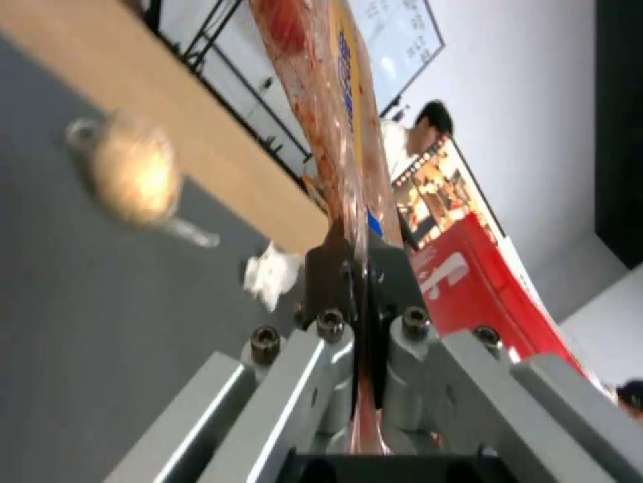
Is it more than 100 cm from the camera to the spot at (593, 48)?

yes

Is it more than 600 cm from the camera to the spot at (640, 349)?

no

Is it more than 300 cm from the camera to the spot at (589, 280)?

yes

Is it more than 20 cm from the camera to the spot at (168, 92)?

yes

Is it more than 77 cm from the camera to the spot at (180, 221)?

no

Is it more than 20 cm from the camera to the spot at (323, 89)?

no

